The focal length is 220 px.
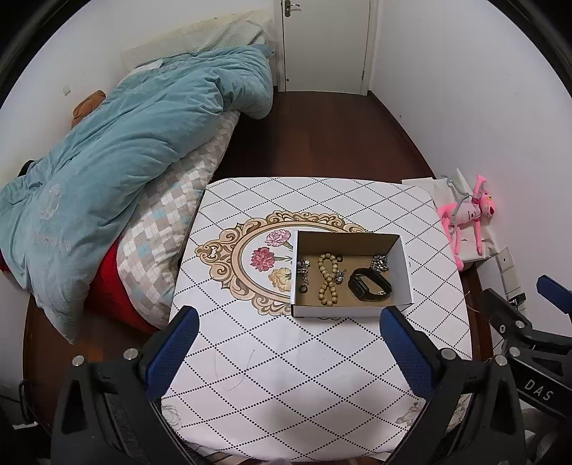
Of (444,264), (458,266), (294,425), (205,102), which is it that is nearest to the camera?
(294,425)

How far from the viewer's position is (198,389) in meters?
0.272

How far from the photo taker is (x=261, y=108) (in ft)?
3.058

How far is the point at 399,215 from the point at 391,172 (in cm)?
91.3

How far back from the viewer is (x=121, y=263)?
1.130 ft

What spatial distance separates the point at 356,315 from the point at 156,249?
1.292ft

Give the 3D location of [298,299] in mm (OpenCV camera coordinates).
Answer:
(17, 92, 352)

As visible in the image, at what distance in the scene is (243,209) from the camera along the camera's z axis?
45.8cm

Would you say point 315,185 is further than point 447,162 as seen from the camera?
No

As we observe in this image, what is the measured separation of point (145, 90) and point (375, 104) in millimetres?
1965

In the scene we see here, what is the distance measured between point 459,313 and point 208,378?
46.9 centimetres

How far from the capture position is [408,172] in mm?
1189

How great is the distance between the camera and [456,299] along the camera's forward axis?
1.090 feet

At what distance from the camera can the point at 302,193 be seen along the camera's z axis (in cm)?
47.6

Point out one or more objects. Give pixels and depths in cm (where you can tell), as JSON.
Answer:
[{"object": "teal duvet", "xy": [125, 153], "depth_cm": 33.7}, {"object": "patterned table", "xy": [286, 357], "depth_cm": 30.5}, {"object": "closed door", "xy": [325, 43]}, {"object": "small open cardboard box", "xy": [402, 264], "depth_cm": 31.7}, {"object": "pink plush toy", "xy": [468, 214], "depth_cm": 66.2}, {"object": "black wristband", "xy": [370, 285]}]

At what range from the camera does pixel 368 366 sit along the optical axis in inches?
11.41

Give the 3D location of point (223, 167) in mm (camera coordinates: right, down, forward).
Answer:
(-384, -454, 1219)
